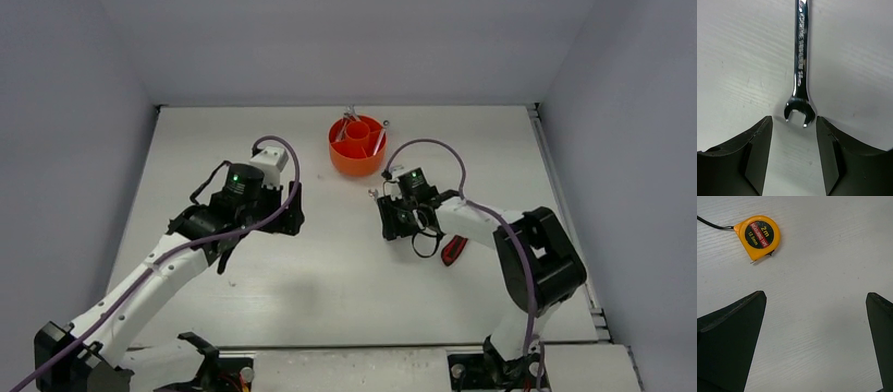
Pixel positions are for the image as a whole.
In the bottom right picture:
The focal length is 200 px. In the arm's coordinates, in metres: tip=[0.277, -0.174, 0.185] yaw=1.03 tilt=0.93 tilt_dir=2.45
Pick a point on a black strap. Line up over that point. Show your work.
Black strap: at (703, 220)
Where the gripper would land: (797, 286)
Offset right in the picture ~ -0.135 m
Offset up in the picture ~ 0.094 m
Picture right, in the arm's axes = (cos(yaw), sin(yaw)) = (cos(1.03), sin(1.03)) = (0.515, 0.857)
Picture up, in the arm's axes = (-sin(yaw), cos(yaw)) = (-0.857, 0.515)
Move = offset right * picture right + offset up * picture up = -0.135 * (0.515, 0.857) + 0.094 * (-0.857, 0.515) = (-0.150, -0.067) m
Target = tip + move = (0.277, -0.174) + (-0.150, -0.067) = (0.127, -0.241) m
Length of the move = sqrt((-0.150)**2 + (-0.067)**2) = 0.164 m
Lined up to begin with (within 0.02 m)? 0.164 >= 0.02, so no
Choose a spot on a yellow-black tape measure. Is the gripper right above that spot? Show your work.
Yellow-black tape measure: at (759, 237)
Where the gripper would land: (797, 286)
Offset right in the picture ~ -0.056 m
Offset up in the picture ~ 0.070 m
Picture right, in the arm's axes = (cos(yaw), sin(yaw)) = (cos(1.03), sin(1.03)) = (0.515, 0.857)
Picture up, in the arm's axes = (-sin(yaw), cos(yaw)) = (-0.857, 0.515)
Move = offset right * picture right + offset up * picture up = -0.056 * (0.515, 0.857) + 0.070 * (-0.857, 0.515) = (-0.089, -0.012) m
Target = tip + move = (0.277, -0.174) + (-0.089, -0.012) = (0.188, -0.186) m
Length of the move = sqrt((-0.089)**2 + (-0.012)**2) = 0.090 m
Lined up (within 0.02 m)? 0.090 >= 0.02, so no
